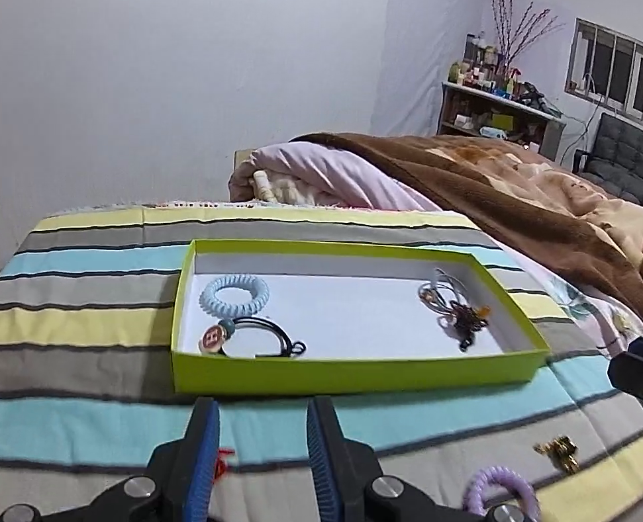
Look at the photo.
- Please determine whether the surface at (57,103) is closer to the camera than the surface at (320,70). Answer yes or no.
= Yes
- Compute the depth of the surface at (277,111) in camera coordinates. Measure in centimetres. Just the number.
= 154
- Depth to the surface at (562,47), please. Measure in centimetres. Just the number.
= 202
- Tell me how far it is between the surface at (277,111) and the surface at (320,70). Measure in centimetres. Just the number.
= 28
